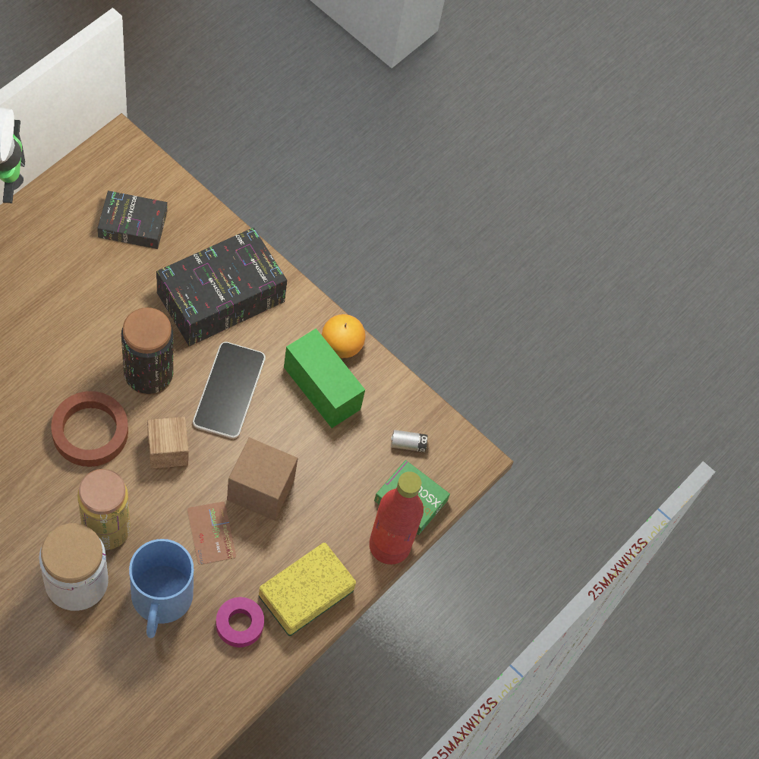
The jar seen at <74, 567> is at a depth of 2.19 metres.
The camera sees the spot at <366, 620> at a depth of 3.17 metres.
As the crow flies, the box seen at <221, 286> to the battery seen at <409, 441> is 0.36 metres.
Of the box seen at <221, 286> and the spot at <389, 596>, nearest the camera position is the box seen at <221, 286>.
